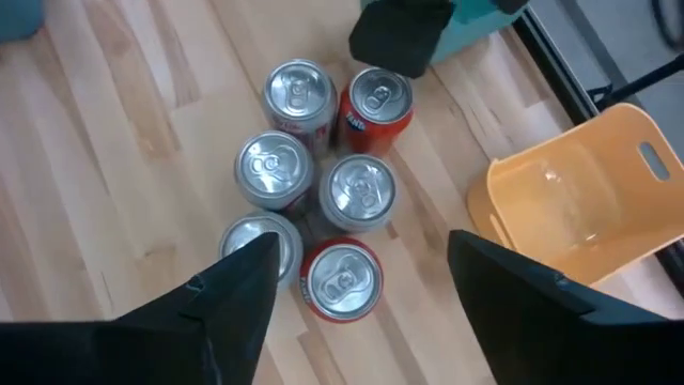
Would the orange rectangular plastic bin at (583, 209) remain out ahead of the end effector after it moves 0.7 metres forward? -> no
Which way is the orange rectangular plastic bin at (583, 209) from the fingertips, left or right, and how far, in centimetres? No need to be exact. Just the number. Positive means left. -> -28
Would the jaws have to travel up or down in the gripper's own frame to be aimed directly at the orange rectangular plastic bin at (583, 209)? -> down
